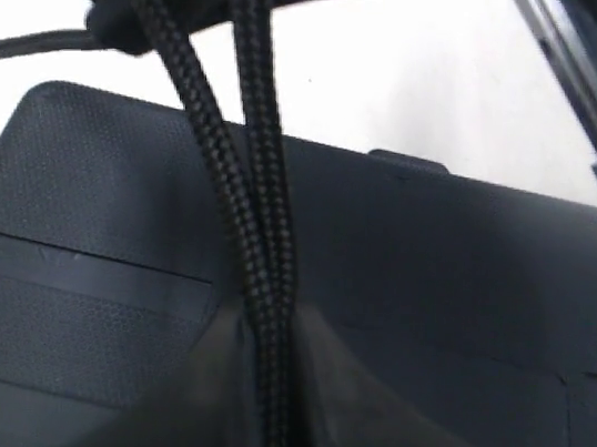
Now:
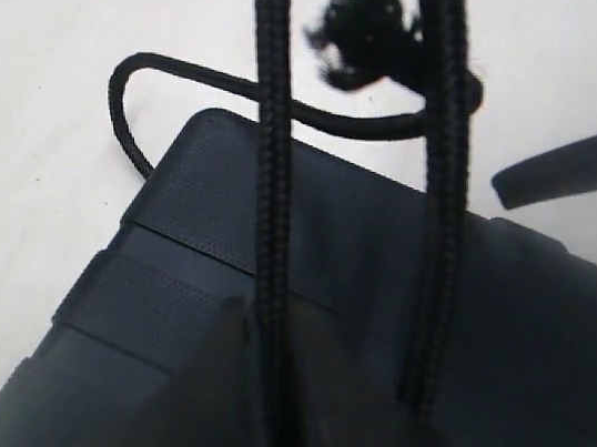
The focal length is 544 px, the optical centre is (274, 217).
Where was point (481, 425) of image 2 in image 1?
[377, 367]
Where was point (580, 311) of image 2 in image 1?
[465, 230]
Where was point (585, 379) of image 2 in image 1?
[477, 298]
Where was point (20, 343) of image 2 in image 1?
out of view
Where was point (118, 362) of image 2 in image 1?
out of view
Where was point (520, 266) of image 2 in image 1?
[401, 196]
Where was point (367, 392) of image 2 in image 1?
on the gripper
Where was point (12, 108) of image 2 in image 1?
out of view
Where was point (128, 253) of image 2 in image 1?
out of view
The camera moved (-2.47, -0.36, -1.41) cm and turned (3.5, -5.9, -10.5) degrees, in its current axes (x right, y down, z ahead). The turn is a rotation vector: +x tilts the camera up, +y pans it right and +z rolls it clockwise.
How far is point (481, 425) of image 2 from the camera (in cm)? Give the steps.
Same point in image 1: (377, 367)
Lens distortion: small
Without the rotation = (377, 367) rotated by (-3.5, 5.9, 10.5) degrees = (405, 430)
Disparity in x = 405 - 481 = -76 px
Pixels from centre = 405 - 274 = 131 px
Depth = (focal length · move right - pixels from centre · move ahead) / disparity = (544 · (-2.47) - 131 · (-1.41)) / (-76) = (-1343.68 - (-184.71)) / (-76) = -1158.97 / (-76) = 15.2 cm
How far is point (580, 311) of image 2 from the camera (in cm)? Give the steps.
Same point in image 1: (465, 230)
Lens distortion: small
Without the rotation = (465, 230) rotated by (-3.5, 5.9, 10.5) degrees = (522, 306)
Disparity in x = 522 - 580 = -58 px
Pixels from centre = 522 - 274 = 248 px
Depth = (focal length · move right - pixels from centre · move ahead) / disparity = (544 · (-2.47) - 248 · (-1.41)) / (-58) = (-1343.68 - (-349.68)) / (-58) = -994 / (-58) = 17.1 cm
